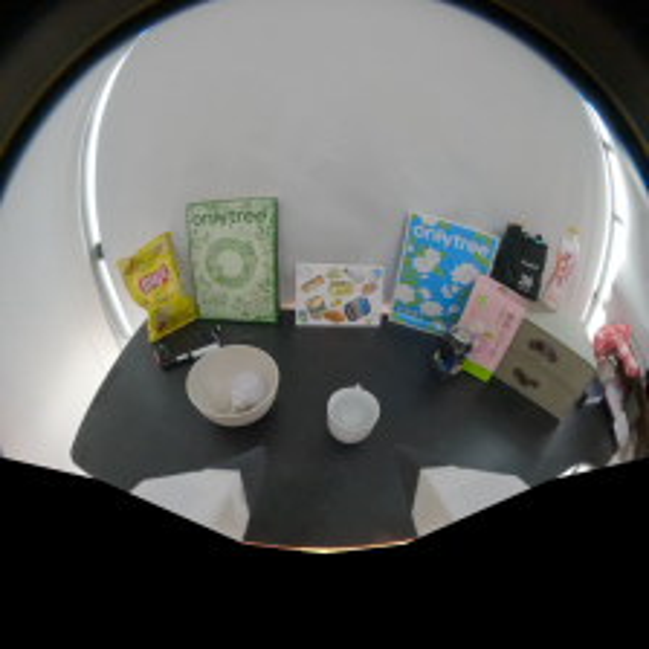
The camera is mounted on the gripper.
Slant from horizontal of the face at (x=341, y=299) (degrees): 69 deg
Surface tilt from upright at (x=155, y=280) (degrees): 32 deg
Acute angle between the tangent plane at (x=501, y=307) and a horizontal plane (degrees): 77 deg
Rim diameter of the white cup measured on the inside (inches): 2.8 inches
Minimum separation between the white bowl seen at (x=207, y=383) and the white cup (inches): 3.1 inches
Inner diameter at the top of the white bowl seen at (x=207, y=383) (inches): 5.5 inches
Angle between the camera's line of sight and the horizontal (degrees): 36 deg
